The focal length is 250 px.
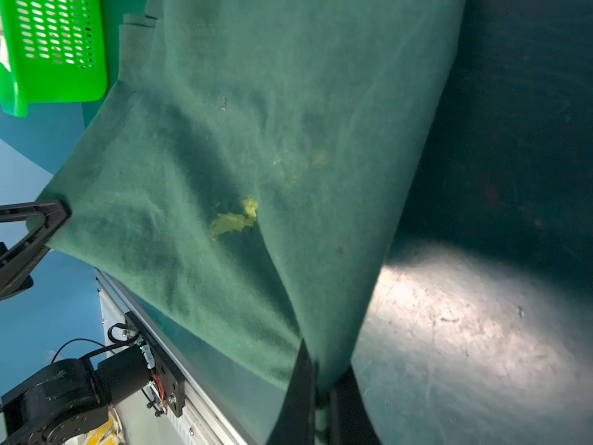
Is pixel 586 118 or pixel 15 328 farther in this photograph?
pixel 15 328

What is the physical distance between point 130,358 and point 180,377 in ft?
0.30

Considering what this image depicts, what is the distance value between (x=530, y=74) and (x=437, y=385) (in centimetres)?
14.8

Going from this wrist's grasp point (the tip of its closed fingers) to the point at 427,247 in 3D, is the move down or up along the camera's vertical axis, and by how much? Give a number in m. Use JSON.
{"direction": "up", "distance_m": 0.033}

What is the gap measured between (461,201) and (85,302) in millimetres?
808

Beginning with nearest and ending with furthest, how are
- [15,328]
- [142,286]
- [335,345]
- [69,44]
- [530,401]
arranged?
[335,345]
[530,401]
[142,286]
[69,44]
[15,328]

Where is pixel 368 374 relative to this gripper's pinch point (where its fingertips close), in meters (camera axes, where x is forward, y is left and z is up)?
(0.070, -0.043, -0.049)

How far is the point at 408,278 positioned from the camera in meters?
0.14

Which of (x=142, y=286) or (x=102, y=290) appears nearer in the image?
(x=142, y=286)

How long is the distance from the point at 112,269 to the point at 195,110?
4.60 inches

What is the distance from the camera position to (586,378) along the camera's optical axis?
9.7 cm

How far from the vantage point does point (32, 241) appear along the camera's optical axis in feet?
0.63

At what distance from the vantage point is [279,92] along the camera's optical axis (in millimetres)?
126

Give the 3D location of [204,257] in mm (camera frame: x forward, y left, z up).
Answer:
(153, 54, -19)

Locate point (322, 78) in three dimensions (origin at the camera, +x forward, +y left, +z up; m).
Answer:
(0.108, -0.012, 0.061)

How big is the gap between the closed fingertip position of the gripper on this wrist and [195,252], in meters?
0.10

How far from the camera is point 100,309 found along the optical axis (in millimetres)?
667

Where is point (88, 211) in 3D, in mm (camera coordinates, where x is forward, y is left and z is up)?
(185, 146, 8)

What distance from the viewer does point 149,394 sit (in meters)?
0.44

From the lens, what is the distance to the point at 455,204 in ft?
0.38

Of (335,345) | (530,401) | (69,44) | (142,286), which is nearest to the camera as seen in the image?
(335,345)

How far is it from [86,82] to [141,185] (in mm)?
289

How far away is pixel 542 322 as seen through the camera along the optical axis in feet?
0.34

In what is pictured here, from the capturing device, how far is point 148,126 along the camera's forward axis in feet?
0.63

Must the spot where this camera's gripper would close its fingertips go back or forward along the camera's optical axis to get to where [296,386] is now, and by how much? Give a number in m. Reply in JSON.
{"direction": "back", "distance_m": 0.027}

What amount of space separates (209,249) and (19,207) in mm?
147

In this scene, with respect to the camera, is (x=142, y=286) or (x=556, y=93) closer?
(x=556, y=93)
